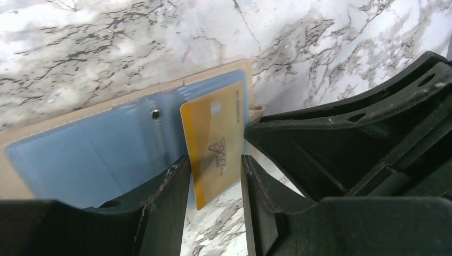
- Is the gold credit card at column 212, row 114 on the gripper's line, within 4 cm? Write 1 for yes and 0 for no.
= 1
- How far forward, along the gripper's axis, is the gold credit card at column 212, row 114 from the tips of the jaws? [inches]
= 1.0
